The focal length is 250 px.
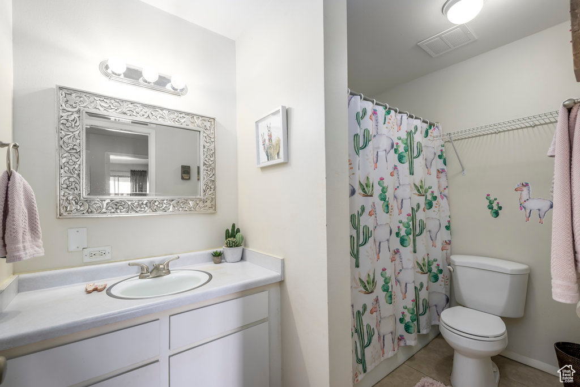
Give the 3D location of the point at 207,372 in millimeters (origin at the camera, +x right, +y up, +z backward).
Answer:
(-390, -841, -1151)

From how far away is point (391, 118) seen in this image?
176 cm

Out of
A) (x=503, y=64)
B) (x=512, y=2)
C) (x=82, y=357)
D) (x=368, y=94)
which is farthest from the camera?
(x=368, y=94)

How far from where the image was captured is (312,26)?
1.22m

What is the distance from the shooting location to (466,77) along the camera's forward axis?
2.16 meters

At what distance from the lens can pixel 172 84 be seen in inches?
62.1

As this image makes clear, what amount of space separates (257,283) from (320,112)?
0.93 metres

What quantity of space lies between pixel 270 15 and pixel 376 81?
1.47 metres

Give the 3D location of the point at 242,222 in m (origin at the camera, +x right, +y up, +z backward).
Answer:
(-0.36, -0.22, -1.83)

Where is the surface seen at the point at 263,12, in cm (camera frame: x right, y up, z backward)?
(-17, 117, -158)

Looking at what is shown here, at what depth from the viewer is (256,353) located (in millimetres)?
1304

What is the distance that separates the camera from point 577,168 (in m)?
0.82

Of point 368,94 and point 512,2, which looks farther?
point 368,94

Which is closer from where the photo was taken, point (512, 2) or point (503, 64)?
point (512, 2)

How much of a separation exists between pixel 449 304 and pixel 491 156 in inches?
53.6

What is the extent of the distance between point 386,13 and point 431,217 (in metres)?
1.59

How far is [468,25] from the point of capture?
5.72 ft

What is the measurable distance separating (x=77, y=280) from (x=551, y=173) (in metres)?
3.06

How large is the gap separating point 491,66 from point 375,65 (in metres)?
0.92

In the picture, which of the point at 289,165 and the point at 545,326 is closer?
the point at 289,165

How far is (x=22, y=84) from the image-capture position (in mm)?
1211

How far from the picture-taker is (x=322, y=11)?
1161 millimetres

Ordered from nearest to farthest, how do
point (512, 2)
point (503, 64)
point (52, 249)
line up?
point (52, 249) < point (512, 2) < point (503, 64)
